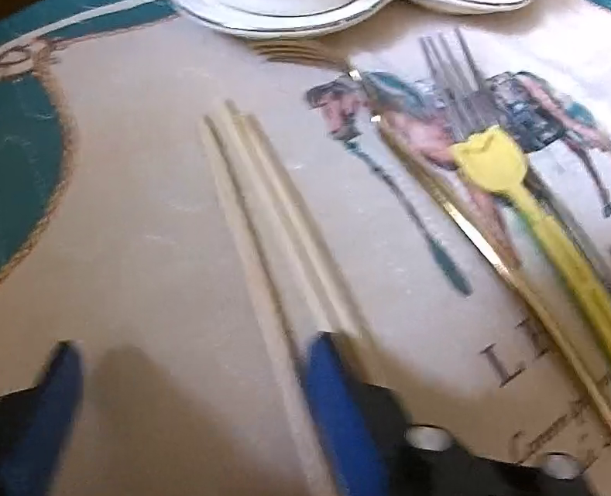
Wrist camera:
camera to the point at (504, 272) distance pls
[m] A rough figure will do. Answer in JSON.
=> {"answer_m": 0.14}
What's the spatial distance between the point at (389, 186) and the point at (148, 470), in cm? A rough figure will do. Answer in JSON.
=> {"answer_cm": 11}
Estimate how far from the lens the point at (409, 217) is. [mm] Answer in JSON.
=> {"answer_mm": 153}
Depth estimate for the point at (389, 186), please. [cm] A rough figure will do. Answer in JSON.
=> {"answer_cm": 16}
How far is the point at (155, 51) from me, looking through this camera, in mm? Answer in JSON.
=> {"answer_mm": 185}
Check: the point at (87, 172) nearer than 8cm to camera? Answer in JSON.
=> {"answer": false}
